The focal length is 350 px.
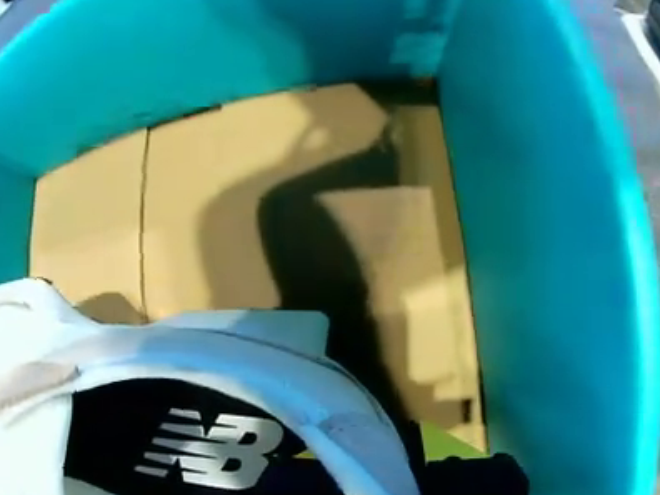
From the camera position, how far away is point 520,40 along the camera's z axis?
9.8 centimetres

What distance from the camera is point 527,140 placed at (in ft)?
0.36

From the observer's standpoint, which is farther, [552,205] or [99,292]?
[99,292]

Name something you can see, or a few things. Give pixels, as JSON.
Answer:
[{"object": "shoe", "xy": [114, 429]}]

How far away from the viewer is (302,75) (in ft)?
0.69

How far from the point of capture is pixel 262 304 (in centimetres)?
20.2

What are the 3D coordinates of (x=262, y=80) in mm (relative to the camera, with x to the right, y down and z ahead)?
(-47, -109, 210)

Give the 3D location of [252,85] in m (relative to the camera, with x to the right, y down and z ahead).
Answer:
(-0.055, -0.107, 0.214)

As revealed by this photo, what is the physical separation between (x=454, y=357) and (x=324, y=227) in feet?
0.35

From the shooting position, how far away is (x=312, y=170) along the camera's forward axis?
0.701ft

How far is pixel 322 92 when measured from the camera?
224 millimetres

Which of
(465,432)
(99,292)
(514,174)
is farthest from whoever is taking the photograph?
(99,292)

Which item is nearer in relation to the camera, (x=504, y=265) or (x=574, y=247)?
(x=574, y=247)

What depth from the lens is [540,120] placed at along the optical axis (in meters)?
0.10

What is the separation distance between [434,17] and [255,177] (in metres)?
0.14

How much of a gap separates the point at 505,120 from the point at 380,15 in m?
0.09

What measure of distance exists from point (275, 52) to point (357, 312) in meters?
0.16

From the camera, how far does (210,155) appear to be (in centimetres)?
22.3
